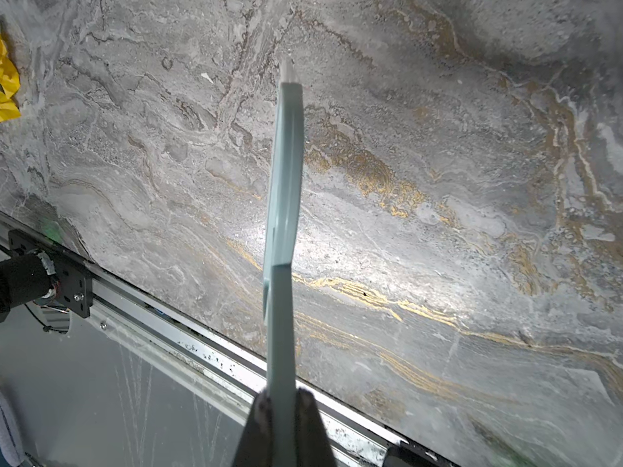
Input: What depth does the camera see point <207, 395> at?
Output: The depth is 387 millimeters.
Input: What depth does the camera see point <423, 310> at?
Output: The depth is 265 millimeters.
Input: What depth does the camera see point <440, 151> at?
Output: The depth is 234 millimeters.
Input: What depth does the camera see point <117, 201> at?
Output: The depth is 385 millimeters.
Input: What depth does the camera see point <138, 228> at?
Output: The depth is 380 millimeters.
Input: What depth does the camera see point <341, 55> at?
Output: The depth is 244 millimeters.
